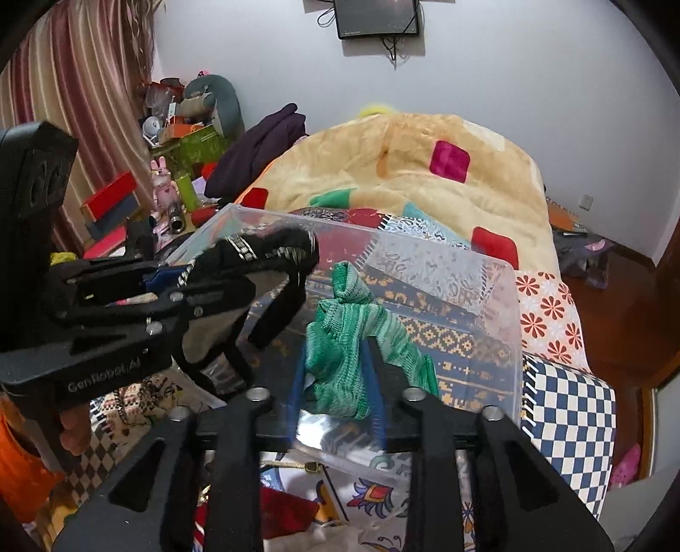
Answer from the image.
Operator: please estimate depth for point column 426, row 407
I need it in cm.
Robot: approx. 6.9cm
Operator: what is distance of point column 307, row 101 to the camera
I need it in cm.
Robot: approx. 124.9cm
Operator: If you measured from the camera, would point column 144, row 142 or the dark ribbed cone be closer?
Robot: I can't answer that: there isn't a dark ribbed cone in the photo.
Operator: Camera distance of the green knitted cloth in cm?
Robot: approx. 12.6cm
